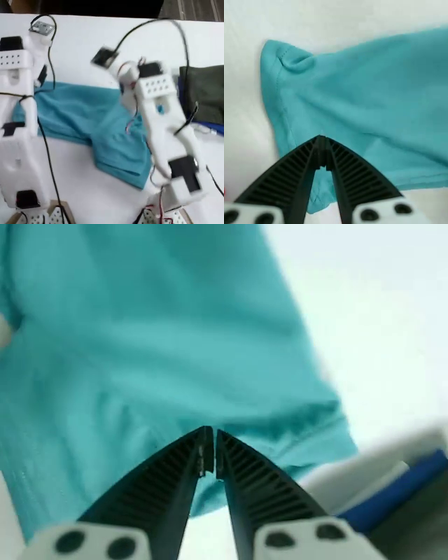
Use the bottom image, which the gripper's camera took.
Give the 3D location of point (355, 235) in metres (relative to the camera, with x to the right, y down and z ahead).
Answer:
(0.072, -0.090, 0.182)

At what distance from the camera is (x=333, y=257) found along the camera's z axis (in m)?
0.18

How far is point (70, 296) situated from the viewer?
0.17 metres

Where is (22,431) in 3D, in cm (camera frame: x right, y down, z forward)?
(-12.6, 2.3, 19.1)

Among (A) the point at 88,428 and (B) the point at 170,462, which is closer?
(B) the point at 170,462

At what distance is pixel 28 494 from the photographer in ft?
0.66

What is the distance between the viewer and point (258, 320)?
0.19m

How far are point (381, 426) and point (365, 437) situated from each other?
1.3 centimetres

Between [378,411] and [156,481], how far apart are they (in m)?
0.17

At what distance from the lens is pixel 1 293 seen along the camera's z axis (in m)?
0.17

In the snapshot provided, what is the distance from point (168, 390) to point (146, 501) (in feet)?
0.36

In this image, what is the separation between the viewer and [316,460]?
0.22 metres

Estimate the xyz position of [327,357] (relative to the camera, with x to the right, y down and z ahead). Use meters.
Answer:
(0.061, -0.022, 0.200)

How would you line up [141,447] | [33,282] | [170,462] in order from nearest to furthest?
1. [170,462]
2. [33,282]
3. [141,447]

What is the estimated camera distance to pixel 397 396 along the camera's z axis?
8.39 inches

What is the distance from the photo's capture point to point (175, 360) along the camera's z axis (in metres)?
0.19

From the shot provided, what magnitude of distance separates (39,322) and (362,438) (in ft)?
0.70

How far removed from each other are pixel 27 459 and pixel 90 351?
3.18 inches

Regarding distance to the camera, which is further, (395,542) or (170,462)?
(395,542)

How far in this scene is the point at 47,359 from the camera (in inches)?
7.21

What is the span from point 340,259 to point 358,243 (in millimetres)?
13

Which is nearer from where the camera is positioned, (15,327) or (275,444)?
(15,327)

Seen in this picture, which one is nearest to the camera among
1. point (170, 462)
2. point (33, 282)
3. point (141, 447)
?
point (170, 462)
